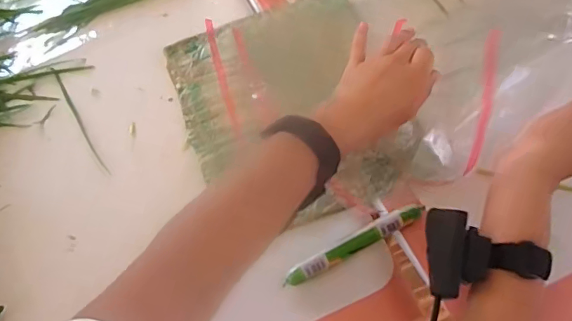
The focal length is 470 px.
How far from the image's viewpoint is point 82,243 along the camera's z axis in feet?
1.523

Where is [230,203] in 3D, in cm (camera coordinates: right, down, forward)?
(-3.5, 2.7, 29.4)

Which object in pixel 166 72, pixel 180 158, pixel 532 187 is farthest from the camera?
pixel 166 72

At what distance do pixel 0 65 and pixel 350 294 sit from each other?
49.8cm

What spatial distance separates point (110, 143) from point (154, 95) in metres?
0.076

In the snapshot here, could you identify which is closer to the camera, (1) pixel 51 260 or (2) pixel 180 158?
(1) pixel 51 260

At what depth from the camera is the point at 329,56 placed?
1.825 ft

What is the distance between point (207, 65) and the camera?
22.09 inches

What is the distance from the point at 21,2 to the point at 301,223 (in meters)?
0.500

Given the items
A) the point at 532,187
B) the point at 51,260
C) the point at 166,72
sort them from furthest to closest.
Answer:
the point at 166,72 → the point at 51,260 → the point at 532,187

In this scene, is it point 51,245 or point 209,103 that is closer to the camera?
point 51,245

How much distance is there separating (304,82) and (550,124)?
0.252 meters

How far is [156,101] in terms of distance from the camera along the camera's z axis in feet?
1.773

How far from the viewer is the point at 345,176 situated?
0.490m

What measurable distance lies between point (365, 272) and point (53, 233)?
31.2 cm

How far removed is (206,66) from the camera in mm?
561

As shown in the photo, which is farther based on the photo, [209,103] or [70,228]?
[209,103]

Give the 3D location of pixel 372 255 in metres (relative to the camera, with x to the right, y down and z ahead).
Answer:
(0.082, 0.090, 0.452)

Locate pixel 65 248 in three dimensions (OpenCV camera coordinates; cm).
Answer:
(-22.0, 8.7, 46.0)

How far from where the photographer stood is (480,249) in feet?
1.236

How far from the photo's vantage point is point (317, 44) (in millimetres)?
567

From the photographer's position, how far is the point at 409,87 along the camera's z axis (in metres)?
0.444

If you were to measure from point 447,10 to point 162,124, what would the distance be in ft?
1.272
